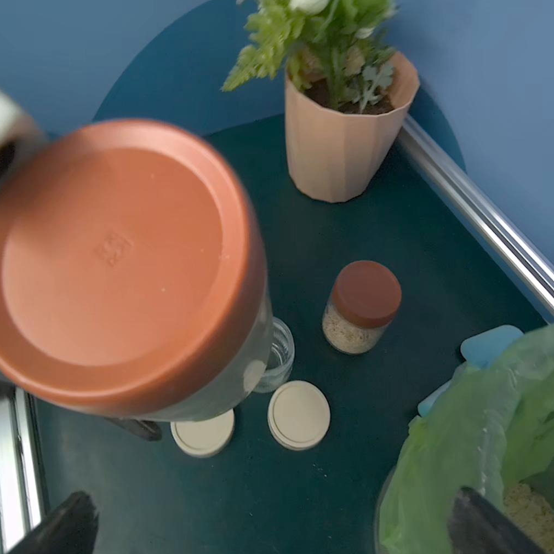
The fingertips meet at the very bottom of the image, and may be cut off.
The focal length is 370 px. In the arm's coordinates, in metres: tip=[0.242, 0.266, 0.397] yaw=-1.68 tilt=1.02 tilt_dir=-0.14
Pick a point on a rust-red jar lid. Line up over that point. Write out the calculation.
Rust-red jar lid: at (114, 263)
Where the gripper would land: (245, 539)
Offset right in the image ≈ -0.041 m
Offset up in the image ≈ 0.049 m
Image right, in the arm's axes = (cos(yaw), sin(yaw)) = (cos(-1.68), sin(-1.68)) = (-0.109, -0.994)
Image up, in the arm's axes = (-sin(yaw), cos(yaw)) = (0.994, -0.109)
Move = offset right × image right + offset up × image up = -0.041 × (-0.109, -0.994) + 0.049 × (0.994, -0.109) = (0.053, 0.035) m
Target = tip + move = (0.242, 0.266) + (0.053, 0.035) = (0.295, 0.301) m
Distance to move = √(0.053² + 0.035²) = 0.064 m
Lined up before moving (within 0.02 m)? 0.064 ≥ 0.02, so no
